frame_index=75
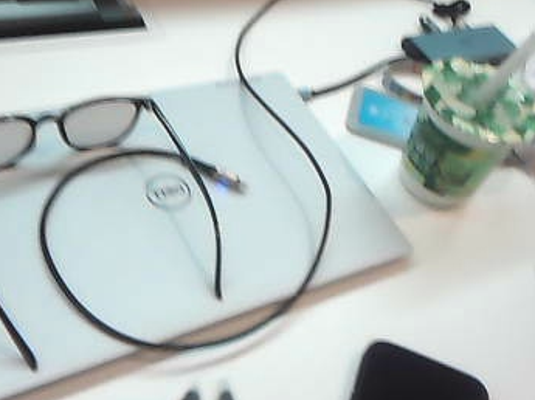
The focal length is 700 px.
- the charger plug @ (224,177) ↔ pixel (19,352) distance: 0.18 m.
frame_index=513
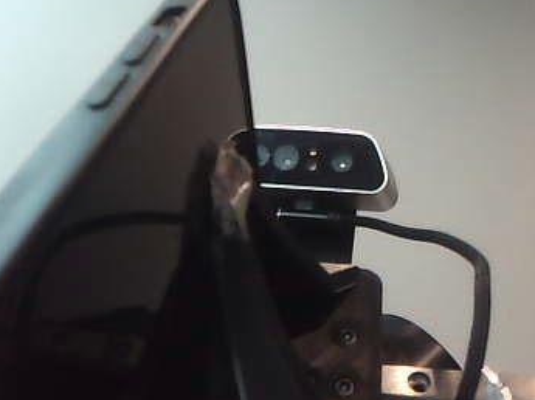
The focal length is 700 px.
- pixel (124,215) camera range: 0.11 m.
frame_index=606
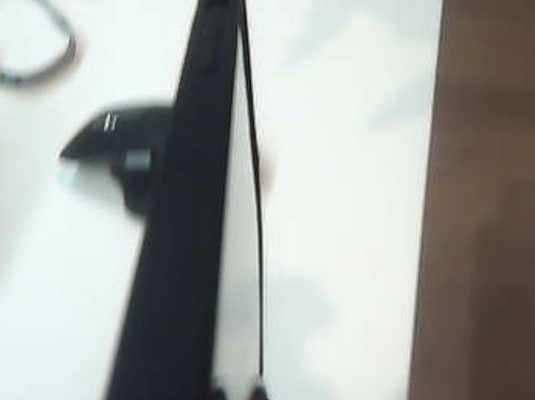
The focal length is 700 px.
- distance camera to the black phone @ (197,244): 0.09 m.
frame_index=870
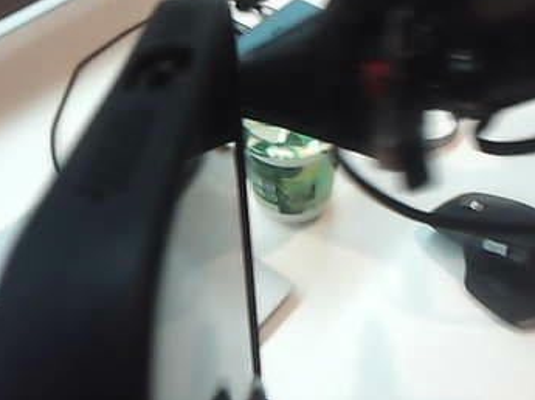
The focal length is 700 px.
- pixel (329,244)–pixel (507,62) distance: 0.31 m.
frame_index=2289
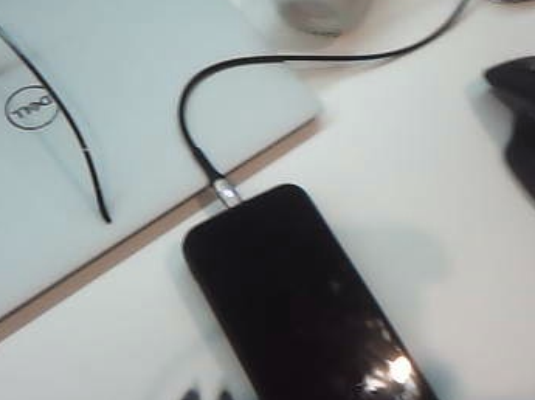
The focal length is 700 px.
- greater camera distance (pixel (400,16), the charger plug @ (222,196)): Pixel (400,16).
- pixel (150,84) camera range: 0.44 m.
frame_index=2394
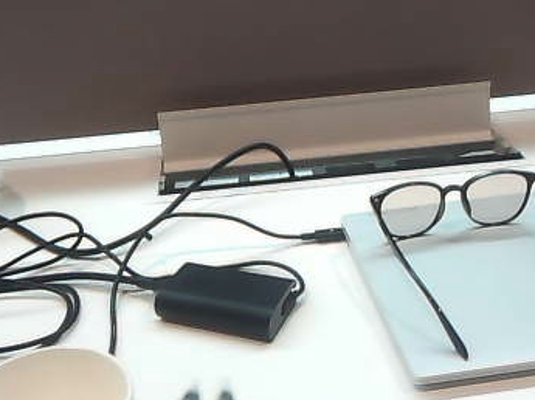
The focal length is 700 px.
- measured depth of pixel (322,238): 0.60 m.
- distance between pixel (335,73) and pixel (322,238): 0.27 m.
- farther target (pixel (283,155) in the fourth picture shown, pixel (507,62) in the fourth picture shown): Pixel (283,155) in the fourth picture shown.
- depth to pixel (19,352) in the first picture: 0.39 m.
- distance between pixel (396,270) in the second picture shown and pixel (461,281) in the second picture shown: 0.17 m.
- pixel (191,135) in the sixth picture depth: 0.77 m.
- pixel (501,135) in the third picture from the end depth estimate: 0.61 m.
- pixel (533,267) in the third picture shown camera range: 1.26 m.
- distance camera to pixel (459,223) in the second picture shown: 1.81 m.
